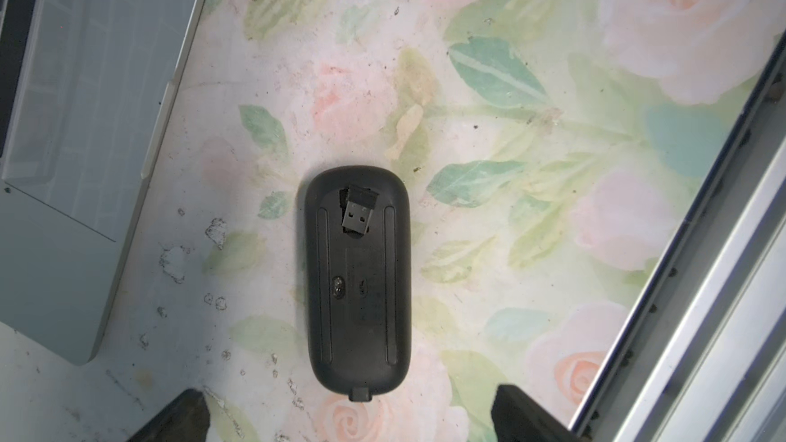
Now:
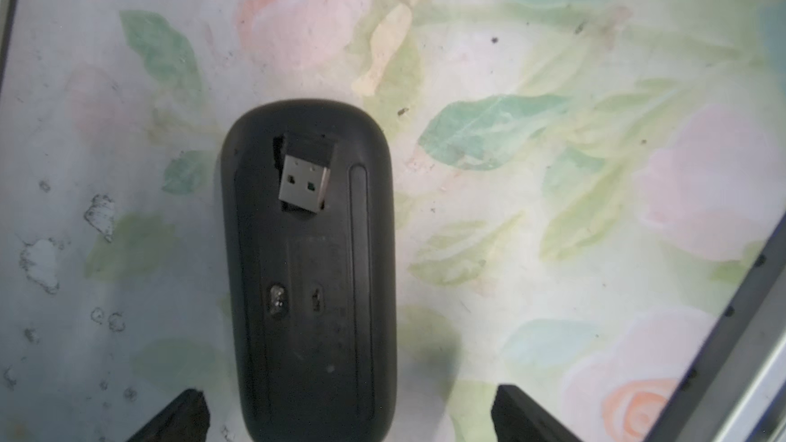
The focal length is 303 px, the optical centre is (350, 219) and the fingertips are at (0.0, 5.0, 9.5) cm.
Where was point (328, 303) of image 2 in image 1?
[369, 289]
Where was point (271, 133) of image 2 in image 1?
[338, 186]
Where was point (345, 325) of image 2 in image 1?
[379, 303]
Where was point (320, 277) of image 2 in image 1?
[365, 273]
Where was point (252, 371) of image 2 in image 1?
[321, 330]
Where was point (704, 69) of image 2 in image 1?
[610, 146]
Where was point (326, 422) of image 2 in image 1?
[366, 366]
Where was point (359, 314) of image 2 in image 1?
[388, 297]
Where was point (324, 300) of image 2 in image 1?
[367, 287]
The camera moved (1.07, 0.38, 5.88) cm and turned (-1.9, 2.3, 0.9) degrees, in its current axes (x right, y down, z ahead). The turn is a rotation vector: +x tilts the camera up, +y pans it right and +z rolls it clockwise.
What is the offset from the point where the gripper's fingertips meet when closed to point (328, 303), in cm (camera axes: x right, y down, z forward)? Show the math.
In image 1: (369, 289)
Lens distortion: small
Without the rotation = (369, 289) rotated by (1.9, -2.3, -0.9) degrees = (358, 278)
Disparity in x = 358 - 328 = 30 px
Pixels from centre = 358 - 350 = 8 px
Depth = (focal length * move right - pixels from centre * move ahead) / disparity = (303 * 1.07 - 8 * 5.88) / 30 = (324.21 - 47.04) / 30 = 277.17 / 30 = 9.2 cm
Right of the camera: about -0.7 cm
Down from the camera: about 2.4 cm
Offset = (right, down, depth) - fingertips = (-0.7, 2.4, 9.2) - (0.0, 5.0, 9.5) = (-0.7, -2.6, -0.3) cm
If I closed now, would that point be between the fingertips? no
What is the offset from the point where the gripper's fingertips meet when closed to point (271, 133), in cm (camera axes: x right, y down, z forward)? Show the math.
In image 1: (338, 186)
Lens distortion: small
Without the rotation = (338, 186) rotated by (1.9, -2.3, -0.9) degrees = (325, 176)
Disparity in x = 325 - 271 = 54 px
Pixels from centre = 325 - 350 = -25 px
Depth = (focal length * move right - pixels from centre * move ahead) / disparity = (303 * 1.07 - (-25) * 5.88) / 54 = (324.21 - (-147)) / 54 = 471.21 / 54 = 8.7 cm
Right of the camera: about -2.3 cm
Down from the camera: about -2.3 cm
Offset = (right, down, depth) - fingertips = (-2.3, -2.3, 8.7) - (0.0, 5.0, 9.5) = (-2.3, -7.3, -0.8) cm
If I closed now, would that point be between the fingertips? no
